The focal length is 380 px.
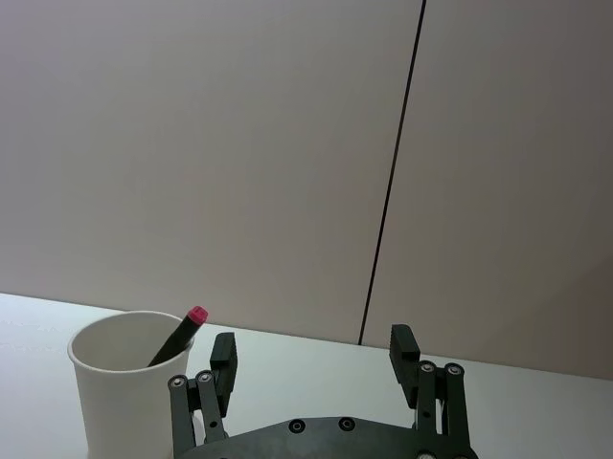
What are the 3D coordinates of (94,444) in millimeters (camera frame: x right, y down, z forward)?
(-158, 162, 282)

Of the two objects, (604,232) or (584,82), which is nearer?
(584,82)

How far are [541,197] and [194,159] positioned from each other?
43.5 cm

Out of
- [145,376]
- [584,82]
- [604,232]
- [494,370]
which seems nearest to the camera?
[145,376]

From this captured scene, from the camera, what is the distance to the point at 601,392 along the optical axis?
19.83 inches

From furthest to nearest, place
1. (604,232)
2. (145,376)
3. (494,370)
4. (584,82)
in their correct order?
(494,370), (604,232), (584,82), (145,376)

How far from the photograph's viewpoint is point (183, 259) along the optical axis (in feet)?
1.69

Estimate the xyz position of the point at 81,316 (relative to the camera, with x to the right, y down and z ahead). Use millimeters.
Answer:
(-302, 118, 510)

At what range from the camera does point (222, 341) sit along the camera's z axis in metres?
0.15

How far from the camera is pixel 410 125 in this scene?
45.0cm

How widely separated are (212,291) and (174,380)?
0.40 meters

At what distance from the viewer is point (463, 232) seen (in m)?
0.48

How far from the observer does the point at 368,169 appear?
0.47m

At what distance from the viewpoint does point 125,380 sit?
0.817 ft

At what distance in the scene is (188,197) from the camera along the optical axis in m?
0.49

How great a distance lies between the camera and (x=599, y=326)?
1.656ft

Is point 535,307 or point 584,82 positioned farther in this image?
point 535,307

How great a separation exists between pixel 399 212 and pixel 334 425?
15.92 inches

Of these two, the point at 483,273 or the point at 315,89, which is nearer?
the point at 315,89

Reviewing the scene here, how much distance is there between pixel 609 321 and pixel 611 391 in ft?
0.32

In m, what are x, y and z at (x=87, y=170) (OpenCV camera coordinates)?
(-0.282, -0.077, 0.488)

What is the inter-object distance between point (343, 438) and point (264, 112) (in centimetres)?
41.5

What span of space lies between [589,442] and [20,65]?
31.08 inches
